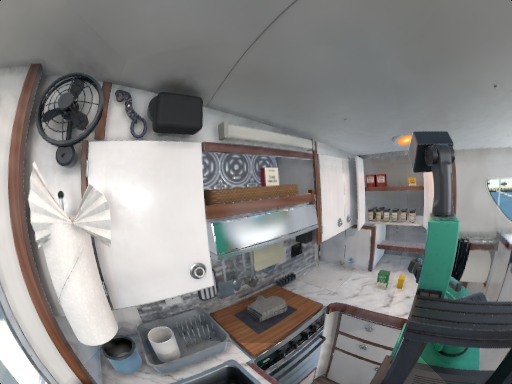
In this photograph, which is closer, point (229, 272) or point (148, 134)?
point (148, 134)

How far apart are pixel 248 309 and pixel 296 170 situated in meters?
0.80

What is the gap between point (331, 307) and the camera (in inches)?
35.01

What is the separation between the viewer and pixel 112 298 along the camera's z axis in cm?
35.6

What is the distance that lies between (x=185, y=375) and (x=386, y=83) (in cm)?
114.4

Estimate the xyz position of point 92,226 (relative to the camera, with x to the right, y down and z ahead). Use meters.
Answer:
(-0.298, 0.063, 0.258)

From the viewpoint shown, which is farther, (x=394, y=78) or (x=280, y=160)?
(x=280, y=160)

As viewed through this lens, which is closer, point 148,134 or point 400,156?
point 148,134

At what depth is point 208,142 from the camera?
56.9 cm

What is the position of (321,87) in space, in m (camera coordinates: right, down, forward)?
(0.170, -0.272, 0.430)

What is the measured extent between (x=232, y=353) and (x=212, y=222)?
588 millimetres

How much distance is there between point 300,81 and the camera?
41.2cm

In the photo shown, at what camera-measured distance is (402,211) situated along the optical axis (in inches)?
43.08

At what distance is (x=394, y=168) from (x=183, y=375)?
1820mm

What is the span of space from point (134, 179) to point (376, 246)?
155.8 centimetres

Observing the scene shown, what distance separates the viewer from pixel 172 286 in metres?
0.47

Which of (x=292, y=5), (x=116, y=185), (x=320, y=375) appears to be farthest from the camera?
(x=320, y=375)

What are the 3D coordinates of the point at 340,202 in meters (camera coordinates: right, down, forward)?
(0.509, 0.063, 1.082)

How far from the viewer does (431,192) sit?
764 millimetres

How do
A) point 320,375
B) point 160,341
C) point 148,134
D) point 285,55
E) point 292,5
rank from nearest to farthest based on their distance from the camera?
point 292,5 → point 285,55 → point 148,134 → point 160,341 → point 320,375

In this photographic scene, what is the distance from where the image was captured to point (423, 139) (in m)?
0.34

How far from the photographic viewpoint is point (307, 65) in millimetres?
345

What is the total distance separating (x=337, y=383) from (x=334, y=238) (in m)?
1.23
